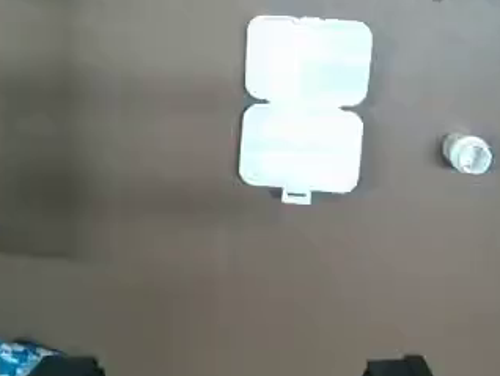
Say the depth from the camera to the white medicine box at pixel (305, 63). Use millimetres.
543 millimetres.
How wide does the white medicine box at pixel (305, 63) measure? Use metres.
Looks like 0.097 metres.
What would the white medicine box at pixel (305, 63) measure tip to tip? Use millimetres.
164 millimetres.
